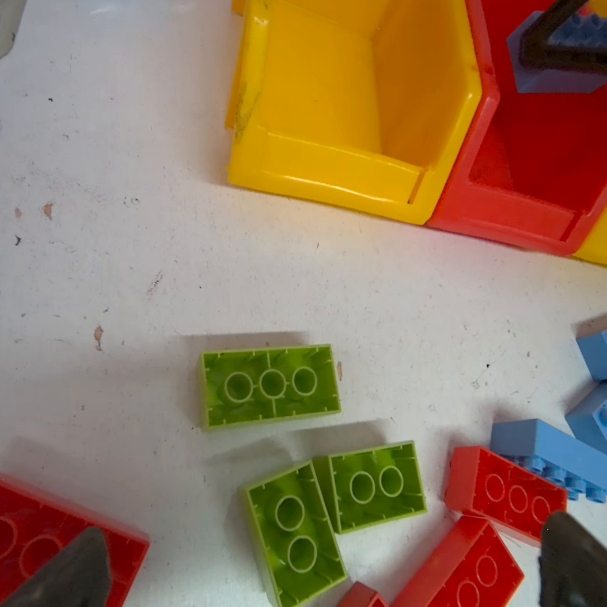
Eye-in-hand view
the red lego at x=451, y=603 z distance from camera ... 0.180 m
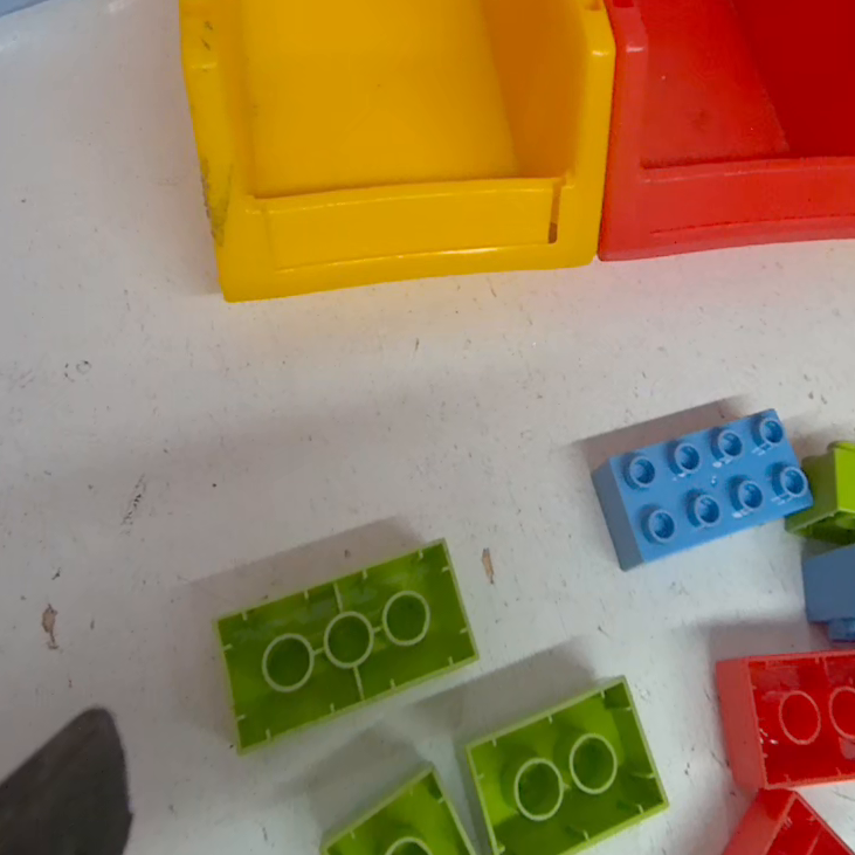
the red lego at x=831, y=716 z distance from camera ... 0.226 m
